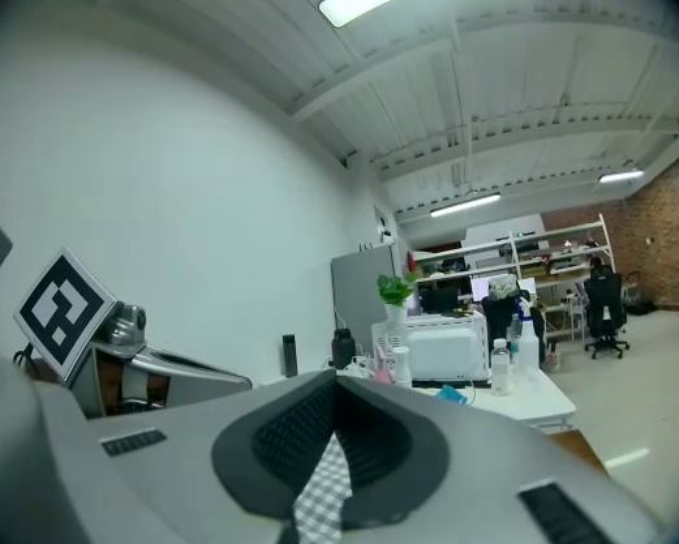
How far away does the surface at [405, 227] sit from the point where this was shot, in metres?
About 4.195 m.
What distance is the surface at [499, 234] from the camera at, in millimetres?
3736 mm.
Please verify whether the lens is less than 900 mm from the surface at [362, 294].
No.
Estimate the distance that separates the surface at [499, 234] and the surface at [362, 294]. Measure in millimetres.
Around 4359 mm, point to point.
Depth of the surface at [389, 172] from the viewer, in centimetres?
The depth is 251.7 cm.
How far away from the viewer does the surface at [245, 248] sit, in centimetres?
About 92.8 cm from the camera.
